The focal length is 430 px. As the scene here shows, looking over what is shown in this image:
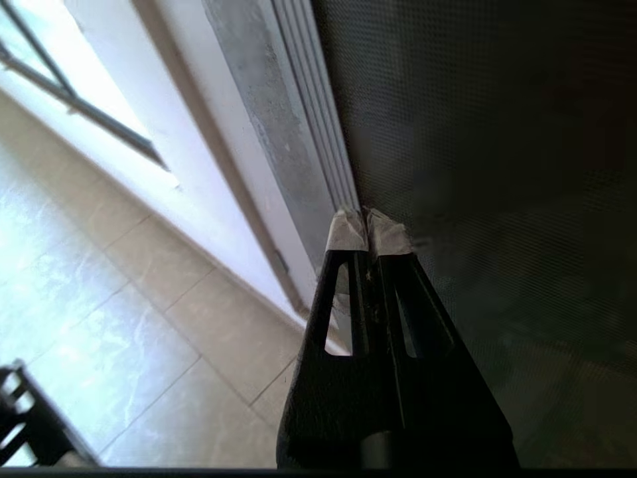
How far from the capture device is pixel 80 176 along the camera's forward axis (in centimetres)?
257.3

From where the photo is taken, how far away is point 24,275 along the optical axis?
7.124 ft

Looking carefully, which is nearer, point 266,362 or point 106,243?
point 266,362

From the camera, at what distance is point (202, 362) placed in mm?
1639

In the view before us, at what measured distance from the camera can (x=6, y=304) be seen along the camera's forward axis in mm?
2074

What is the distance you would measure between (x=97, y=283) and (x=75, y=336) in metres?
0.267

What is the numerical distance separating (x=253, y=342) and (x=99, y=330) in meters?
0.733

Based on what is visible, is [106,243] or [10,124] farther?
[10,124]

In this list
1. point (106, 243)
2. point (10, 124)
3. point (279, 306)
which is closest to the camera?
point (279, 306)

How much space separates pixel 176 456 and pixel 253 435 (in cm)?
27.1

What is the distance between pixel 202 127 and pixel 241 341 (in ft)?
3.236

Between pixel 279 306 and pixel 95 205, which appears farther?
pixel 95 205

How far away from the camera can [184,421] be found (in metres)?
1.507

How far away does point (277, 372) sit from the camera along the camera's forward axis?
59.82 inches

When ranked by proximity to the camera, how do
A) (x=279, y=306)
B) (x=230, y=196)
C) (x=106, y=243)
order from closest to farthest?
(x=230, y=196), (x=279, y=306), (x=106, y=243)

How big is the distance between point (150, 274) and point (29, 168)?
4.780 ft

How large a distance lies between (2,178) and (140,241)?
1.355 metres

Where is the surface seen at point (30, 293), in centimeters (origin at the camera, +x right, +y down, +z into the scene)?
(-139.2, 26.5, 208.3)

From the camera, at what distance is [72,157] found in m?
2.721

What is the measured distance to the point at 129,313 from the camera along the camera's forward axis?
1876 mm

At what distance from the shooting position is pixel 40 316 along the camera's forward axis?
6.489 ft

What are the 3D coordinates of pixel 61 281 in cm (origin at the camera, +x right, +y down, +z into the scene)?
(-124.4, 20.8, 208.8)

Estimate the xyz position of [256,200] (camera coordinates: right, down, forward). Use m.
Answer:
(-0.151, -0.091, 1.048)
